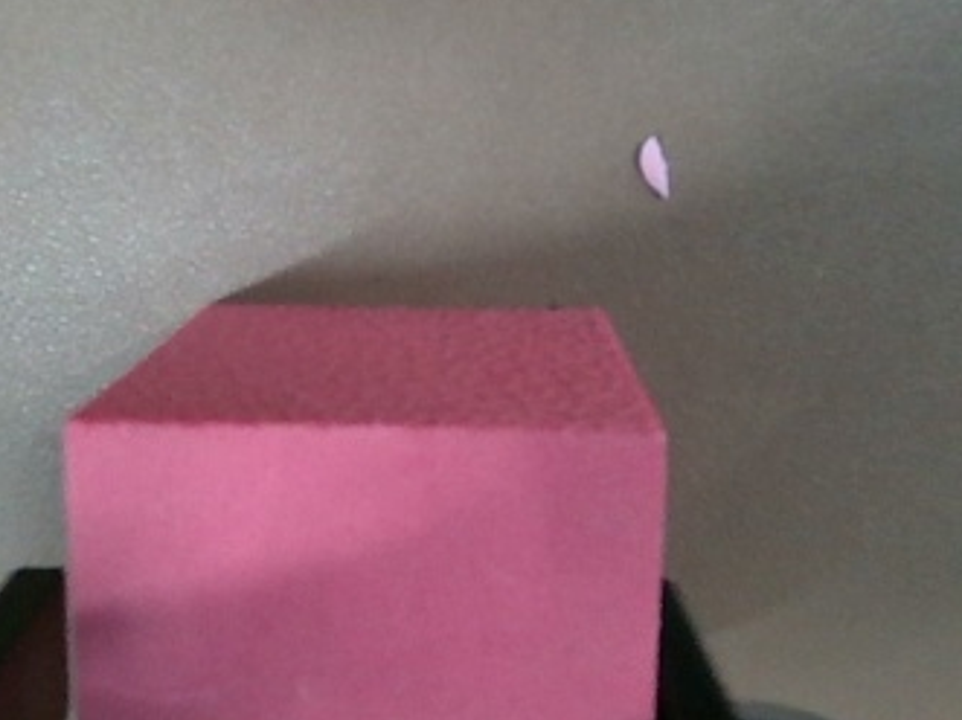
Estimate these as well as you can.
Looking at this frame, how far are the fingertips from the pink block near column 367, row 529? roughly 6.2 centimetres
